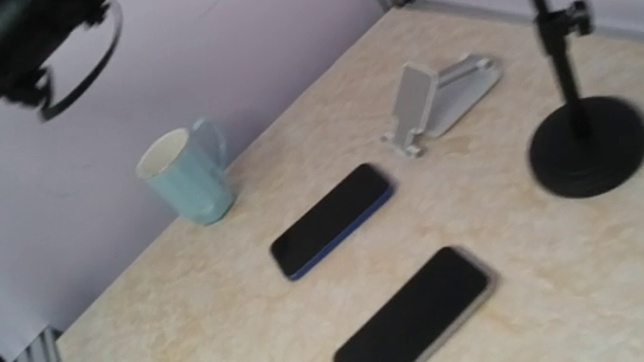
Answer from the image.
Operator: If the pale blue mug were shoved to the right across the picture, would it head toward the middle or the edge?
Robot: the middle
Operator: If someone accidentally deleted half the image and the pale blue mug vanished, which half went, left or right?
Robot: left
